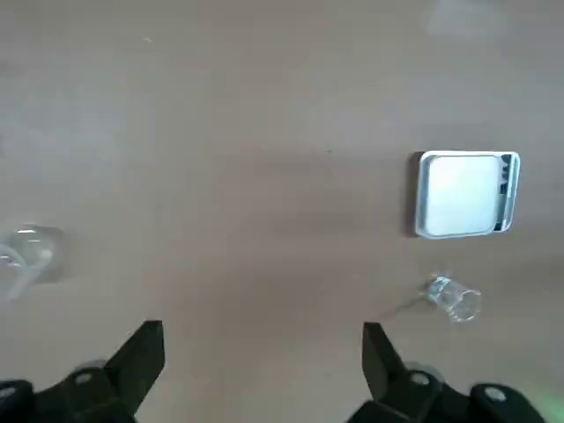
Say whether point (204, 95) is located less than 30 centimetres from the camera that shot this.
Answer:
No
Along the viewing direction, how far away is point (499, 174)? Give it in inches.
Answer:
23.1 inches
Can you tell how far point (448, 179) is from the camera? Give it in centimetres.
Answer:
56.7 centimetres
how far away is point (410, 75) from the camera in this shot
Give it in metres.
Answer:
0.554 metres
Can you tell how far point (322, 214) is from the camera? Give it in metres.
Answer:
0.567 metres
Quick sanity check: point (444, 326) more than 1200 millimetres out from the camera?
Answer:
No
